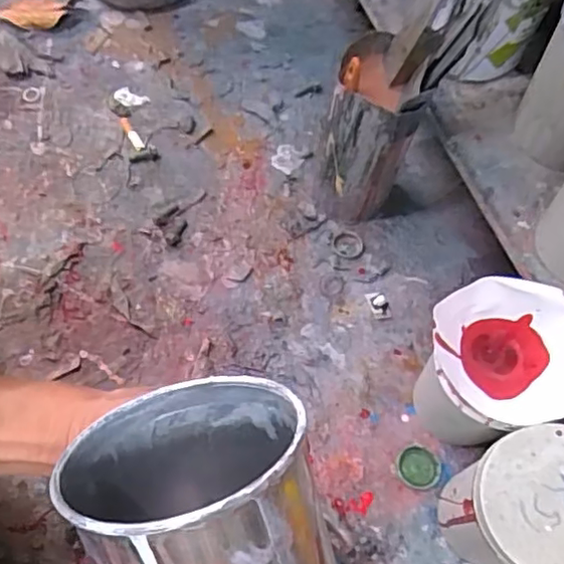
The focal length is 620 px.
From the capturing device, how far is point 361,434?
22.90 inches

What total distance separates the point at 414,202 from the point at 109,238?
0.335 m

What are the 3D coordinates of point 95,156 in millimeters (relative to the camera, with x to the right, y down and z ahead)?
(-215, -137, 705)

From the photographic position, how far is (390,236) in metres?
0.687

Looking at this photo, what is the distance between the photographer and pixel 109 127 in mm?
725

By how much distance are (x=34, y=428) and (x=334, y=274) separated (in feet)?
1.335

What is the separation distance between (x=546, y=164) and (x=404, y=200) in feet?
0.537

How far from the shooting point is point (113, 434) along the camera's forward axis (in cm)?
21.7

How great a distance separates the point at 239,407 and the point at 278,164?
0.520 m

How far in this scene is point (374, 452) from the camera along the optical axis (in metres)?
0.573

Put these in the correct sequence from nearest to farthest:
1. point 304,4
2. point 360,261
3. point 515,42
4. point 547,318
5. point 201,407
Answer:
1. point 201,407
2. point 547,318
3. point 515,42
4. point 360,261
5. point 304,4

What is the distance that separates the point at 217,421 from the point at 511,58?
512 millimetres

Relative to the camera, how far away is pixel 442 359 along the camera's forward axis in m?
0.496

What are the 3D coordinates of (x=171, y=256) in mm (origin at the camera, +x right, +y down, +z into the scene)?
(-120, -22, 656)

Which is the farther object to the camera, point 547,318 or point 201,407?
point 547,318

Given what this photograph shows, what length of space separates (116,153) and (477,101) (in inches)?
14.84

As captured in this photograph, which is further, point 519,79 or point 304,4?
point 304,4

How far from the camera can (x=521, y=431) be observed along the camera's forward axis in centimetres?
46.3

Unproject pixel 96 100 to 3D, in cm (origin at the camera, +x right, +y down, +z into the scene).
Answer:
(-22.2, -20.7, 74.0)

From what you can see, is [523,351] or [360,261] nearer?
[523,351]

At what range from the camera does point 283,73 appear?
2.566ft

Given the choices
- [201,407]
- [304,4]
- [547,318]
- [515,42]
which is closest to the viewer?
[201,407]

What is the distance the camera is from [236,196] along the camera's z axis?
2.288ft
